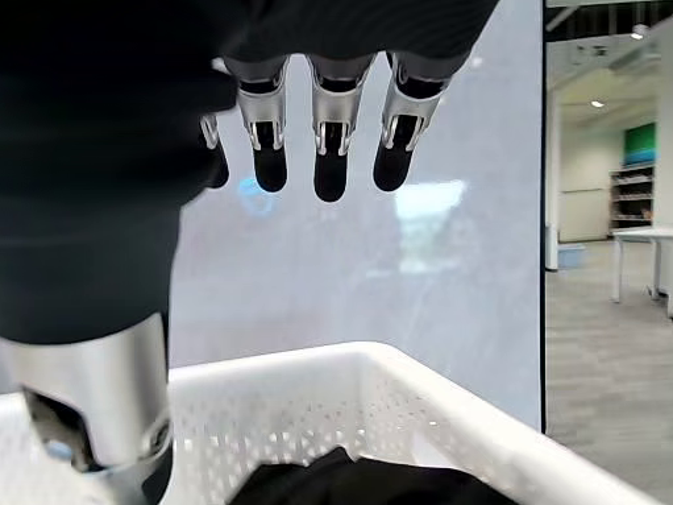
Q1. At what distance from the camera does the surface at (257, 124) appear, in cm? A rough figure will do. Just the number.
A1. 16

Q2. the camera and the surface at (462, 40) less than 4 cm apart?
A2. No

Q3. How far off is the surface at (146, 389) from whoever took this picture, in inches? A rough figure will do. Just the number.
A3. 3

